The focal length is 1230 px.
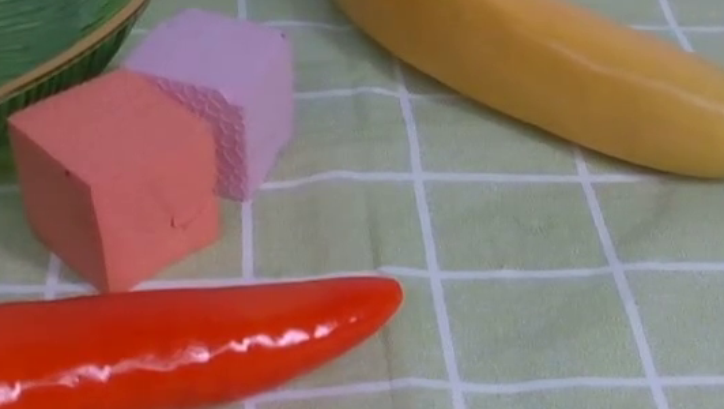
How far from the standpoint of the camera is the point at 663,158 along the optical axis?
0.336 m

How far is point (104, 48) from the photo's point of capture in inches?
13.11

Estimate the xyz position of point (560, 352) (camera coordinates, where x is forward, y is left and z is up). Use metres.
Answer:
(0.287, -0.047, -0.035)

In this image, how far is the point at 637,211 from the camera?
1.071 feet

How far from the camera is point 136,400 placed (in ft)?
0.846

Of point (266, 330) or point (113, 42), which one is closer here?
point (266, 330)

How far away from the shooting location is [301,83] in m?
0.374

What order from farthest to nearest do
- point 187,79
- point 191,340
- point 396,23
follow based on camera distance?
point 396,23
point 187,79
point 191,340

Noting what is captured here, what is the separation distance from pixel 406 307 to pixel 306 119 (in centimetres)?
8.2

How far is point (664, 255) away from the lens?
1.026 feet

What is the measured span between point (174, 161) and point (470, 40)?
102 mm

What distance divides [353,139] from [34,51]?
3.93 inches

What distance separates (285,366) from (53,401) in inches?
1.98

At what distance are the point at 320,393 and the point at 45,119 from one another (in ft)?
0.305

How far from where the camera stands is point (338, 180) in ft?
1.107

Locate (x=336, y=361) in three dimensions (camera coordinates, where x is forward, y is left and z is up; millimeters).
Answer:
(285, 6, -37)

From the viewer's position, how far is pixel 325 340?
27.5 cm

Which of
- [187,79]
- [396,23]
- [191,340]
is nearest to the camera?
[191,340]

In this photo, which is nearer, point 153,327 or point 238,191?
point 153,327

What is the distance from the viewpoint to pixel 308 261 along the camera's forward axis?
31.3cm

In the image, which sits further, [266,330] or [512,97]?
[512,97]

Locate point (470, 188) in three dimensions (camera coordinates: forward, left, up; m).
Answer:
(0.334, -0.029, 0.004)

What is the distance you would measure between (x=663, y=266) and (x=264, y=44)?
0.119 metres
